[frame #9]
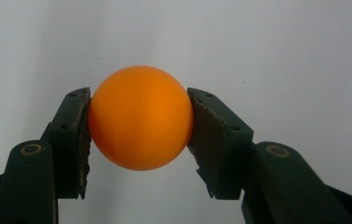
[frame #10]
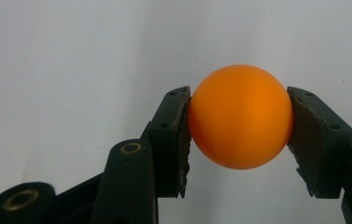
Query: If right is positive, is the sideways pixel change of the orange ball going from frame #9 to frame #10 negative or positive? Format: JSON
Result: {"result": "positive"}
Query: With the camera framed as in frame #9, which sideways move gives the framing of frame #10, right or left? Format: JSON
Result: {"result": "left"}
